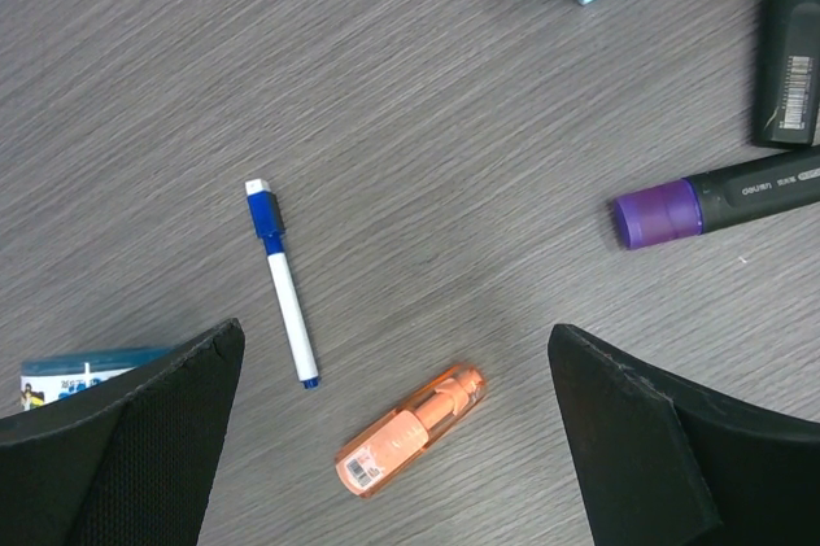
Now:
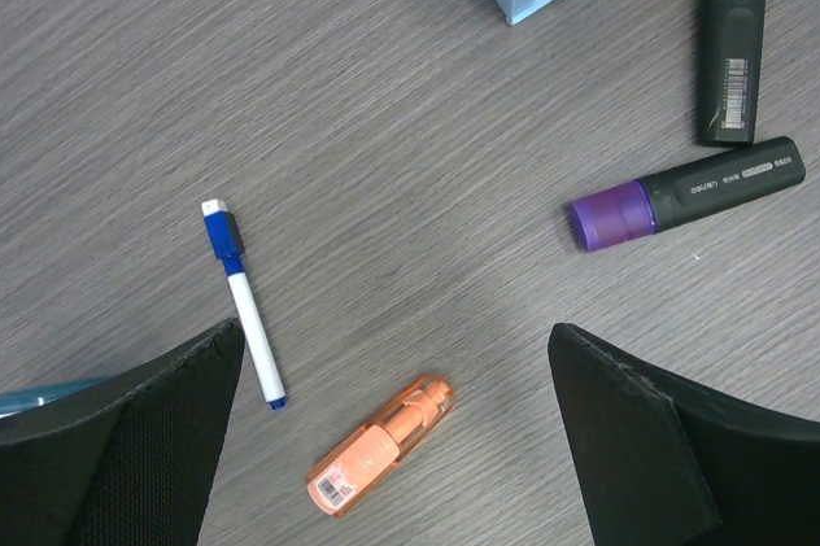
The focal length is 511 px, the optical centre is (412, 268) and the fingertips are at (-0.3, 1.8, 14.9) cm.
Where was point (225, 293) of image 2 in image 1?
[265, 272]
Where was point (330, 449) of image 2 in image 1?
[360, 431]
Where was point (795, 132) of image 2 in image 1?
out of view
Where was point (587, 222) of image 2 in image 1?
[631, 219]
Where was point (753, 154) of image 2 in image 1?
[811, 157]
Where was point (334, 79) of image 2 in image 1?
[381, 64]
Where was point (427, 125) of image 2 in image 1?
[473, 113]
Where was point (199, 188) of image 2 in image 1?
[243, 167]
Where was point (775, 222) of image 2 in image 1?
out of view
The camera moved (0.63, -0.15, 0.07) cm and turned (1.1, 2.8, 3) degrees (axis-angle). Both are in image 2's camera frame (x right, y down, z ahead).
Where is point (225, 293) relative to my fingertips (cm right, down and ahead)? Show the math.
In image 1: (265, 272)
Lens distortion: small
With the camera's turn undone = (265, 272) rotated by (-1.1, -2.8, -3) degrees = (238, 290)
Parallax in x = 238 - 225 = 13 px
Pixels from centre = 238 - 412 = -174 px
Depth = (focal length * move right - pixels from centre * move ahead) / parallax = (511 * 0.63 - (-174) * 0.07) / 13 = (321.93 - (-12.18)) / 13 = 334.11 / 13 = 25.7 cm
Right of the camera = (x - centre x) * depth / focal length = (225 - 412) * 25.7 / 511 = -9.4 cm
Down from the camera = (y - centre y) * depth / focal length = (293 - 268) * 25.7 / 511 = 1.3 cm
Offset = (right, down, depth) - fingertips = (-9.4, 1.3, 25.7) - (-0.3, 1.8, 14.9) = (-9.1, -0.5, 10.8) cm
Would closing now pinch that exact spot? no
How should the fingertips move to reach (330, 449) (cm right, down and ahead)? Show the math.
In image 1: (360, 431)
Lens distortion: small
With the camera's turn undone = (360, 431) rotated by (-1.1, -2.8, -3) degrees = (343, 446)
Parallax in x = 343 - 330 = 13 px
Pixels from centre = 343 - 412 = -69 px
Depth = (focal length * move right - pixels from centre * move ahead) / parallax = (511 * 0.63 - (-69) * 0.07) / 13 = (321.93 - (-4.83)) / 13 = 326.76 / 13 = 25.1 cm
Right of the camera = (x - centre x) * depth / focal length = (330 - 412) * 25.1 / 511 = -4.0 cm
Down from the camera = (y - centre y) * depth / focal length = (449 - 268) * 25.1 / 511 = 8.9 cm
Offset = (right, down, depth) - fingertips = (-4.0, 8.9, 25.1) - (-0.3, 1.8, 14.9) = (-3.7, 7.1, 10.2) cm
Would closing now pinch that exact spot? no
